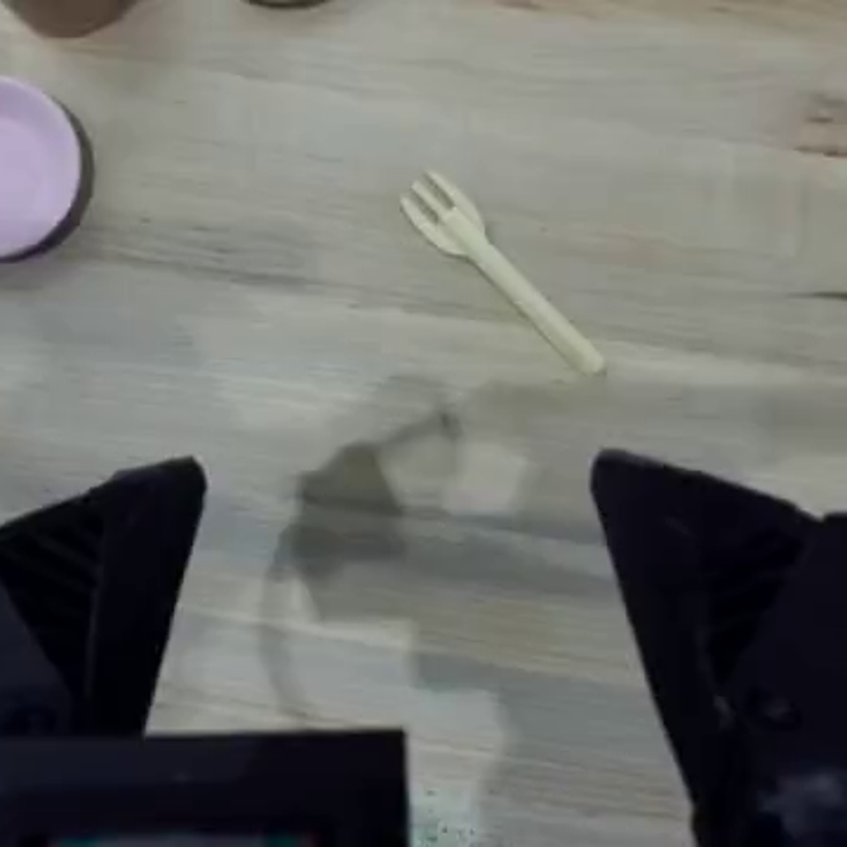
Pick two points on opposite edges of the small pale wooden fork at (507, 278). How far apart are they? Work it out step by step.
True size ≈ 11.4 cm
Edges: (412, 182), (601, 372)
Size in the image = √((601 − 412)² + (372 − 182)²) = 268 px
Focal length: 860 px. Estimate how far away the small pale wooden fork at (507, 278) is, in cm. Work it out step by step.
Depth = focal length × true size / size in the image = 860 × 11.4 / 268 = 36.6 cm
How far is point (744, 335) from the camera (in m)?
0.366
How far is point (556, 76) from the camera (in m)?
0.371
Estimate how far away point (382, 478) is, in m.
0.371
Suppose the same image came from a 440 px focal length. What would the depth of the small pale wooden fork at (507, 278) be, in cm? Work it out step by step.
Depth = focal length × true size / size in the image = 440 × 11.4 / 268 = 18.7 cm
